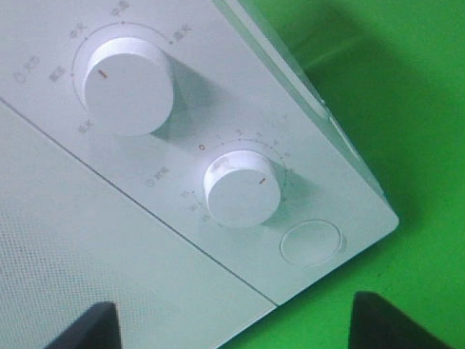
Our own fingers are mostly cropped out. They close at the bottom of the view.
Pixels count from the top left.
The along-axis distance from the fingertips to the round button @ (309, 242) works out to 14.5 centimeters.
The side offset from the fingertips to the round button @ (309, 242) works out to 5.1 centimeters right.
